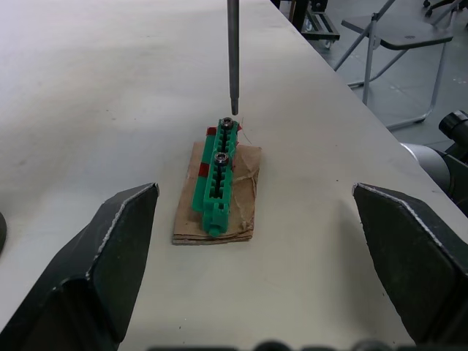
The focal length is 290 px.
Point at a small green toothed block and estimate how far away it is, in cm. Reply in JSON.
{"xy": [213, 188], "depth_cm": 9.4}
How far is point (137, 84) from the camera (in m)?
0.163
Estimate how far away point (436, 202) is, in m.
0.105
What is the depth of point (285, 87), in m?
0.162
